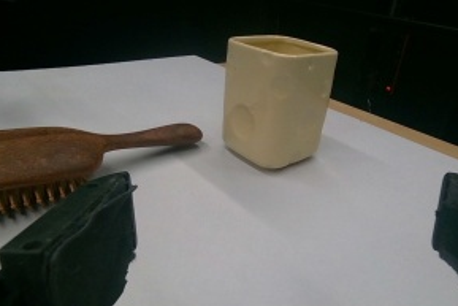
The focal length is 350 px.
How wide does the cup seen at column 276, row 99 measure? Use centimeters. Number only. 9.7
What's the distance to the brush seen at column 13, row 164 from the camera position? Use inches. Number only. 9.0
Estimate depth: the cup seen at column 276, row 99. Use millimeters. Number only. 288
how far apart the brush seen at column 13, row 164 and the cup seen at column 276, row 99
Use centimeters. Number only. 19.6
